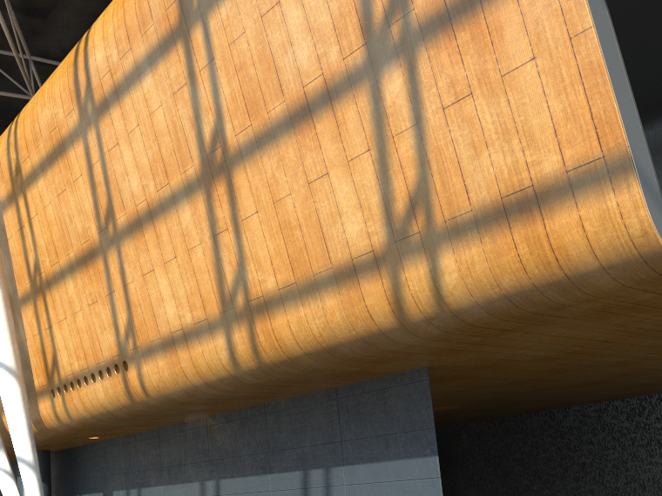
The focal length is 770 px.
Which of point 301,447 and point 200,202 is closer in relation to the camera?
point 200,202

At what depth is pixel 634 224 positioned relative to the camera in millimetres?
5515

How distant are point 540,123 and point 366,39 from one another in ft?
6.15

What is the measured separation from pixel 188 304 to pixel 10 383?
5218 millimetres

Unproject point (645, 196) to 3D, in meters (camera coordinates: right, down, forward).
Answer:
(2.14, -0.34, 5.48)

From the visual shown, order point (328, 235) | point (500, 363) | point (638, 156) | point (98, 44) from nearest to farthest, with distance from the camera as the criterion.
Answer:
point (638, 156)
point (328, 235)
point (500, 363)
point (98, 44)

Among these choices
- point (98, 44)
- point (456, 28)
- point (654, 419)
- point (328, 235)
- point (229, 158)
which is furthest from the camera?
point (654, 419)

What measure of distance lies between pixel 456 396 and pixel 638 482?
7.60 metres

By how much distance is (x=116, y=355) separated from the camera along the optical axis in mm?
10897

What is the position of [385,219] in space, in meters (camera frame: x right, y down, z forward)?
(0.49, -0.25, 7.06)

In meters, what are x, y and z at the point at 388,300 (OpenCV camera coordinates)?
(0.53, 0.49, 7.15)

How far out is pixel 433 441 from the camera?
8811 mm

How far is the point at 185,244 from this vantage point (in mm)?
9333

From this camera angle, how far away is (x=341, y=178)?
7402 mm

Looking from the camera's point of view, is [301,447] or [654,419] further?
[654,419]

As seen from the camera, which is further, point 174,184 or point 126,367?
point 126,367

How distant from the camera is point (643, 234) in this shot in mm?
5499

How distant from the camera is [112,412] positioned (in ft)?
37.8

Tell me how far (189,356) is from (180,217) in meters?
1.75

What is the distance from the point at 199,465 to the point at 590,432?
34.8ft

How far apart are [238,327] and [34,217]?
17.1 ft

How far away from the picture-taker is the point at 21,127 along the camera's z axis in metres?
12.2

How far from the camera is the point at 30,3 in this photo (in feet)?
83.0
